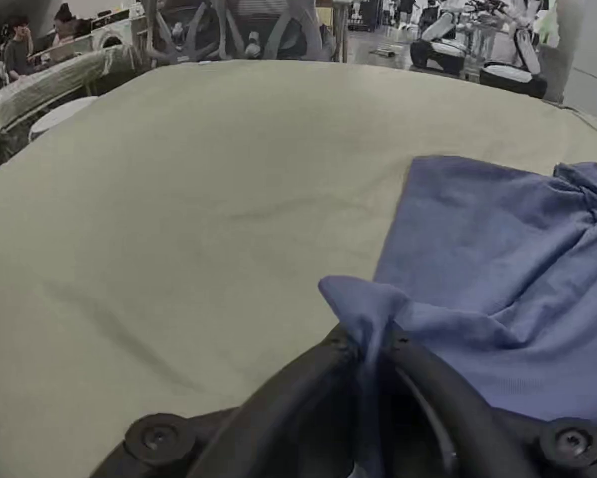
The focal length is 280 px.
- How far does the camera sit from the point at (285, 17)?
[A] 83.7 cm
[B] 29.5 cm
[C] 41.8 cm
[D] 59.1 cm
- A
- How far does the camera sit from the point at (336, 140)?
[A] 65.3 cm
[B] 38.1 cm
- B
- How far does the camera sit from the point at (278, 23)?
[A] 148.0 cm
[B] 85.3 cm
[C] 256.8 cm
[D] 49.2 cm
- B
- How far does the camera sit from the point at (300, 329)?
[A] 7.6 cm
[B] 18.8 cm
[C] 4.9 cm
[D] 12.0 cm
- B
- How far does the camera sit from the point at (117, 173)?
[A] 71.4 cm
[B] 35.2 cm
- B
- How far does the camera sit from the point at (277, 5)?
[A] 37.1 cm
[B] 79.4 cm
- B
